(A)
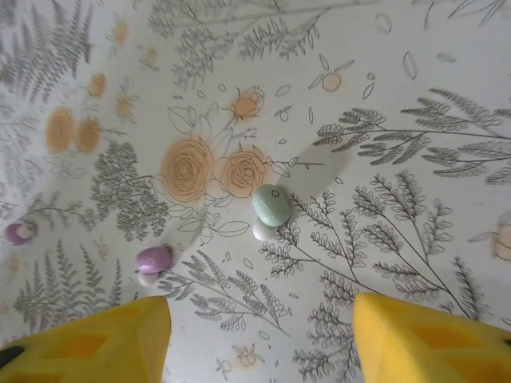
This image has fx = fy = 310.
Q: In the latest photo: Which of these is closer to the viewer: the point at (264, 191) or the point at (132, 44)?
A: point at (264, 191)
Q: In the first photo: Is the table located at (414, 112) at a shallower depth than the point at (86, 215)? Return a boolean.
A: true
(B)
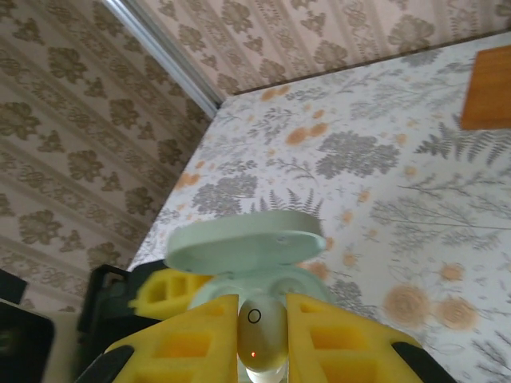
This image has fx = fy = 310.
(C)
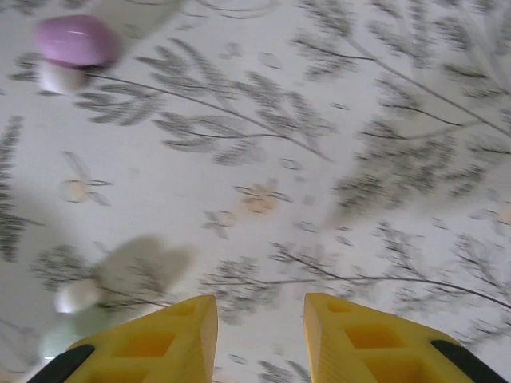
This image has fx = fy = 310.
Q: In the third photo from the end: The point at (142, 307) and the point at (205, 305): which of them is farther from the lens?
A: point at (205, 305)
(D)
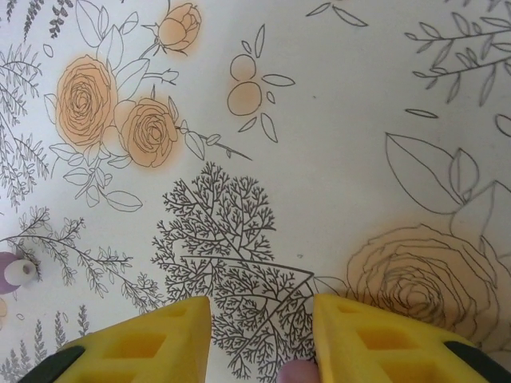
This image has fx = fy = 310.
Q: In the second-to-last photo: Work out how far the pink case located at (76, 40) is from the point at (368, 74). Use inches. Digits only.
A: 3.8
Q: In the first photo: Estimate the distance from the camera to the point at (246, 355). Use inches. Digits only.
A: 6.4
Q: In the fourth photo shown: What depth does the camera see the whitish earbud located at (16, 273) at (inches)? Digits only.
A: 5.9
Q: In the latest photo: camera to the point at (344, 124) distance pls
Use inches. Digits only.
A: 3.5
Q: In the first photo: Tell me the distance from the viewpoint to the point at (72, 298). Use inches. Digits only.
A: 9.3
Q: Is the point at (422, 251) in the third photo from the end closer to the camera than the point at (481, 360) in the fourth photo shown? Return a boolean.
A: false
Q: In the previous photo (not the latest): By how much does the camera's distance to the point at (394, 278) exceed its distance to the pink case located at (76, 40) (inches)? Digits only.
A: 1.0
